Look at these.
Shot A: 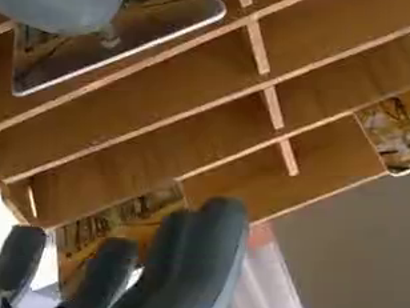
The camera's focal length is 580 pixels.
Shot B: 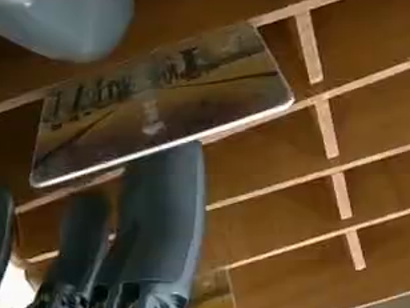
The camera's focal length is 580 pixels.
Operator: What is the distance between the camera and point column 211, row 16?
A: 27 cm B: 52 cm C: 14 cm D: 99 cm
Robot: C
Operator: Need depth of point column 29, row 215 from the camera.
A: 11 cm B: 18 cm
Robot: B
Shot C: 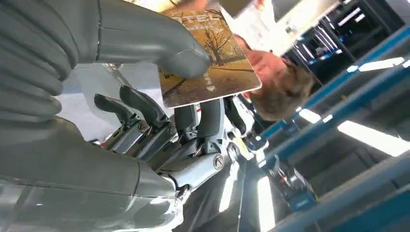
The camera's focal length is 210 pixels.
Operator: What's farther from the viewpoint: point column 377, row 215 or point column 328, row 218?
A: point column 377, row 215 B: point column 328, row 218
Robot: B
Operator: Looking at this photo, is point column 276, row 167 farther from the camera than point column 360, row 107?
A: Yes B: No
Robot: B
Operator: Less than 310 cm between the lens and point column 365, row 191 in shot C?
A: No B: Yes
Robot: B
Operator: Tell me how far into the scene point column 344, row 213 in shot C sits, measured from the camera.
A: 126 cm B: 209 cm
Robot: B
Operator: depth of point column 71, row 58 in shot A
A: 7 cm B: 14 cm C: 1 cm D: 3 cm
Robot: B
